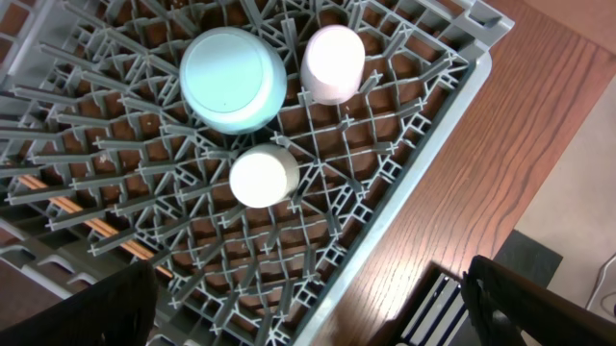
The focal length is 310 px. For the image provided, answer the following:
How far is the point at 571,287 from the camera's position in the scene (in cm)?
119.6

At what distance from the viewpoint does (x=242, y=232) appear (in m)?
0.419

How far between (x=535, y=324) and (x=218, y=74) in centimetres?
31.8

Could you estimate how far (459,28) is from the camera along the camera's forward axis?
345mm

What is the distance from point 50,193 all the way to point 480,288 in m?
0.497

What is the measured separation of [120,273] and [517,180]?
467 mm

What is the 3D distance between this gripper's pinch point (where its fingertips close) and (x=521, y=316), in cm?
5.5

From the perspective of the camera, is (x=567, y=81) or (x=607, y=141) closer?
(x=567, y=81)

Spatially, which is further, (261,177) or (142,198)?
(142,198)

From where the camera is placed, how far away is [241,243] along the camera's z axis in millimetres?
420

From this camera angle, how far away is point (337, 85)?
32.0cm

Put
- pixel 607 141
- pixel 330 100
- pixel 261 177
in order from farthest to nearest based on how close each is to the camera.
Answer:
pixel 607 141, pixel 330 100, pixel 261 177

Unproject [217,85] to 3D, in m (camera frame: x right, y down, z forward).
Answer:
(-0.091, -0.089, 0.321)

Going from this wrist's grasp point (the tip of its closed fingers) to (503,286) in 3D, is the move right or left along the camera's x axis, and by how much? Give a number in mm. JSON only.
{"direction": "right", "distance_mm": 48}

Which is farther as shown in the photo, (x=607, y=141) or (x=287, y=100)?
(x=607, y=141)

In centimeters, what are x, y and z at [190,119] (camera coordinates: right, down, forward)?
(-15.1, -6.8, 40.9)

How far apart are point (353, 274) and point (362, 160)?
0.486ft

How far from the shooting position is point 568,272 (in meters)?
1.193

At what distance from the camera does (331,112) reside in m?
0.405

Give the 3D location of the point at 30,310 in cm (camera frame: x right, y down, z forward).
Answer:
(-39.1, 19.9, 44.1)

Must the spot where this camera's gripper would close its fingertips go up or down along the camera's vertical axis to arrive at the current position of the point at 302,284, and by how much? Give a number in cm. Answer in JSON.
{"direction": "down", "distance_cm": 11.5}

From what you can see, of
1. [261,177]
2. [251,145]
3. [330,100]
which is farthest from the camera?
[251,145]

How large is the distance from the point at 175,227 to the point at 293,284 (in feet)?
0.563

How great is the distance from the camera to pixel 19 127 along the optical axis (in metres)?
0.402

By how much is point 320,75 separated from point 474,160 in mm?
244

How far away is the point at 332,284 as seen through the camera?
40.6 centimetres

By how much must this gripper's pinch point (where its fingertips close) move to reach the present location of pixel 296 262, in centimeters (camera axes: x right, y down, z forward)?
(-1.1, 8.7, 32.2)
